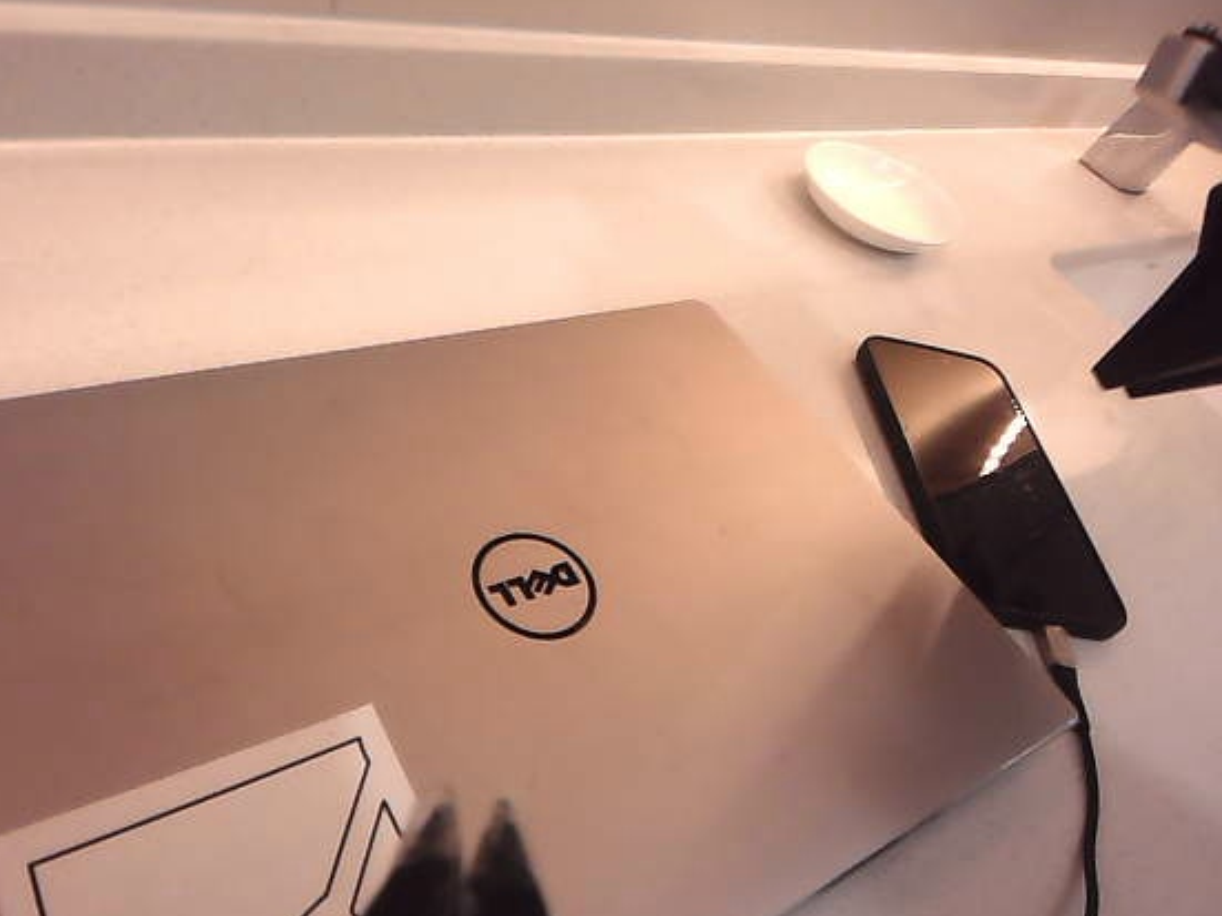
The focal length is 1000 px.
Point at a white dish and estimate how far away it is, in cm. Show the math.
Pixel: (877, 194)
Edges: (804, 163), (943, 232)
Span in the image = sqrt((943 - 804)^2 + (232 - 163)^2) = 155 px
True span: about 9.4 cm
Depth = focal length * true span / span in the image = 1000 * 9.4 / 155 = 60.6 cm
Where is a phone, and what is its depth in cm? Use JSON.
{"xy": [992, 484], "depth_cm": 44.1}
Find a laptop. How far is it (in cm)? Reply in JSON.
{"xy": [508, 571], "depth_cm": 31.0}
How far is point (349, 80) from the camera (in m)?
0.47
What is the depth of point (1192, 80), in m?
0.37
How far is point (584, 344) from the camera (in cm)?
40.2
